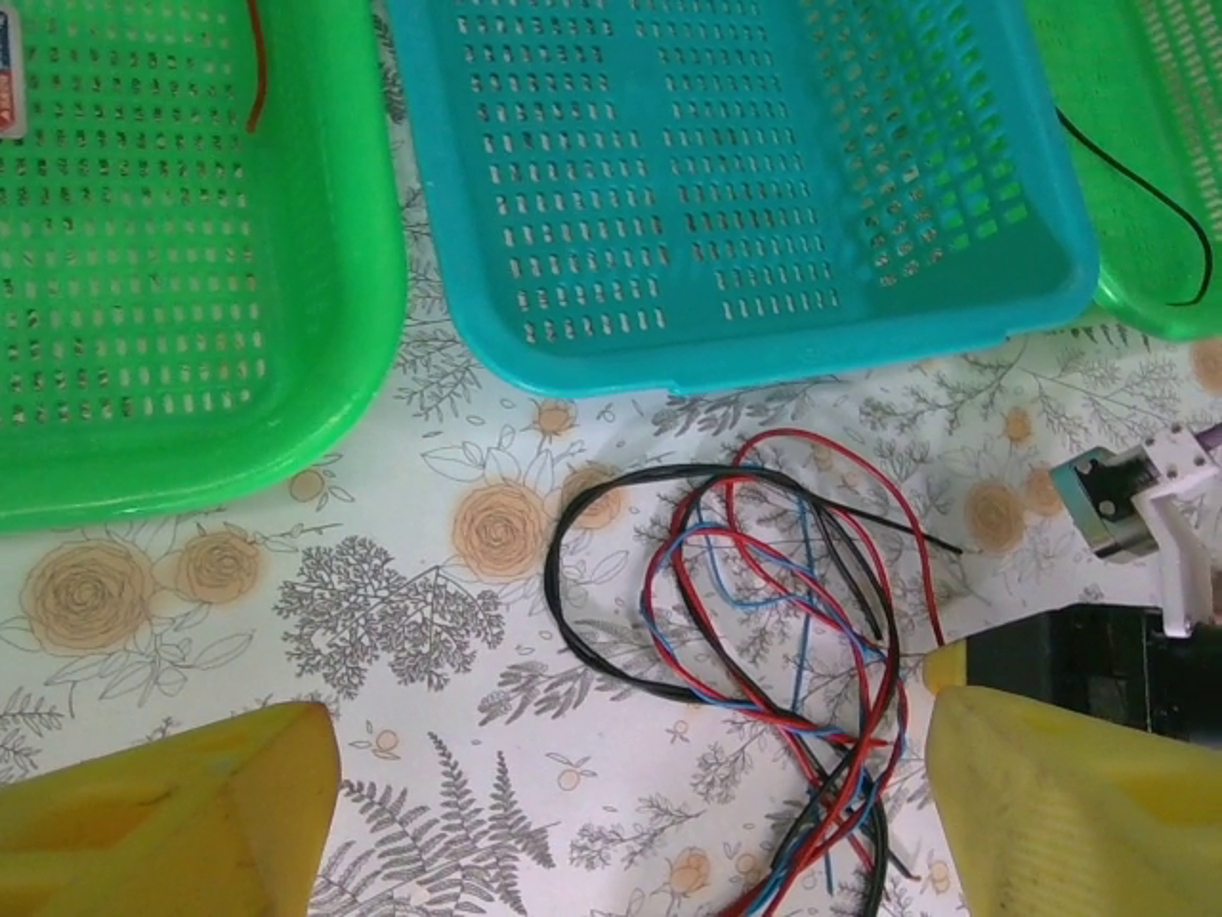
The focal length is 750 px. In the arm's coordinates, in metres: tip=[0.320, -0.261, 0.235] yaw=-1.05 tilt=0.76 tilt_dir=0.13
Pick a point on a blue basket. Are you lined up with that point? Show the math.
Blue basket: at (690, 195)
Where the gripper would land if lowered vertically: (442, 672)
Gap right in the picture ~ 0.108 m
Gap up in the picture ~ 0.223 m
Picture right, in the arm's axes = (cos(yaw), sin(yaw)) = (cos(-1.05), sin(-1.05)) = (0.498, -0.867)
Picture up, in the arm's axes = (-sin(yaw), cos(yaw)) = (0.867, 0.498)
Move = gap right * picture right + gap up * picture up = 0.108 * (0.498, -0.867) + 0.223 * (0.867, 0.498) = (0.247, 0.017) m
New position = tip + move = (0.320, -0.261) + (0.247, 0.017) = (0.567, -0.244) m
Length of the move = sqrt(0.247**2 + 0.017**2) = 0.248 m
Lined up (within 0.02 m)? 0.248 >= 0.02, so no
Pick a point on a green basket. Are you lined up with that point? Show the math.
Green basket: at (205, 272)
Where the gripper would land if lowered vertically: (442, 672)
Gap right in the picture ~ -0.098 m
Gap up in the picture ~ 0.153 m
Picture right, in the arm's axes = (cos(yaw), sin(yaw)) = (cos(-1.05), sin(-1.05)) = (0.498, -0.867)
Picture up, in the arm's axes = (-sin(yaw), cos(yaw)) = (0.867, 0.498)
Move = gap right * picture right + gap up * picture up = -0.098 * (0.498, -0.867) + 0.153 * (0.867, 0.498) = (0.084, 0.161) m
New position = tip + move = (0.320, -0.261) + (0.084, 0.161) = (0.404, -0.100) m
Length of the move = sqrt(0.084**2 + 0.161**2) = 0.182 m
Lined up (within 0.02 m)? 0.182 >= 0.02, so no
